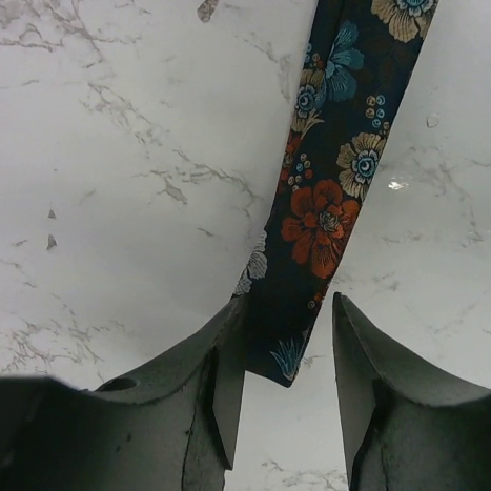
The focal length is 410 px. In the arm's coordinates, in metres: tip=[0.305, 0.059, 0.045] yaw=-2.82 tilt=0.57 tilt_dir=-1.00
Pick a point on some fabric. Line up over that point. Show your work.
Fabric: pixel (366, 40)
Spot straight below the gripper: (289, 302)
Gap right in the image ≈ 0.023 m
Gap up in the image ≈ 0.088 m
Image right, in the arm's axes = (cos(yaw), sin(yaw)) = (cos(-2.82), sin(-2.82)) = (-0.949, -0.316)
Image up, in the arm's axes = (-sin(yaw), cos(yaw)) = (0.316, -0.949)
Move = gap right * image right + gap up * image up = 0.023 * (-0.949, -0.316) + 0.088 * (0.316, -0.949) = (0.006, -0.091) m
New position = tip + move = (0.305, 0.059) + (0.006, -0.091) = (0.311, -0.032) m
Length of the move = sqrt(0.006^2 + (-0.091)^2) = 0.091 m
Lined up already (within 0.02 m)? 0.091 >= 0.02, so no
